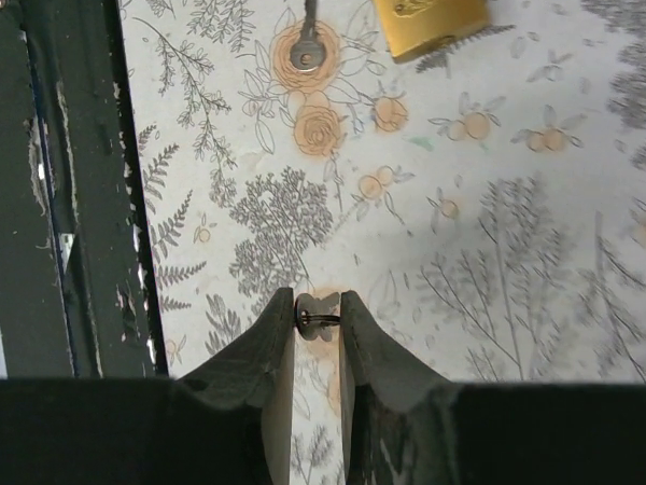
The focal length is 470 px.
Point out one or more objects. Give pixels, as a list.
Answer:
- small key (310, 322)

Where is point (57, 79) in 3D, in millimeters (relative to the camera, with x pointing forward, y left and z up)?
(296, 171, 105)

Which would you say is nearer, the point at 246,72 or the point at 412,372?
the point at 412,372

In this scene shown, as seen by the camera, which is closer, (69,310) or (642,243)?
(642,243)

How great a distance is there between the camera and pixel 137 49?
0.281 m

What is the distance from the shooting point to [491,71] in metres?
0.227

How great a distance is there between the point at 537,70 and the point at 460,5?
0.048 metres

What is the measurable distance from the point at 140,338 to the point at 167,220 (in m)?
0.077

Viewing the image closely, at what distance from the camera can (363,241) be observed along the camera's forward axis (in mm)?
249

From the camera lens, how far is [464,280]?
0.236 m

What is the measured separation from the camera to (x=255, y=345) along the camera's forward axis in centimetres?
9.6

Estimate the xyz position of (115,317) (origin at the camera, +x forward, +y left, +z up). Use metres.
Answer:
(0.294, 0.132, -0.048)

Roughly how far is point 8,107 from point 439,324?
0.307 meters

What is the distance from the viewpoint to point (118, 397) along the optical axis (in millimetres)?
33

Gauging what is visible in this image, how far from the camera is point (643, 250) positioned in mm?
214

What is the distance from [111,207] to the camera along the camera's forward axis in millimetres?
291

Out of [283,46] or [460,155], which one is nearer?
[460,155]
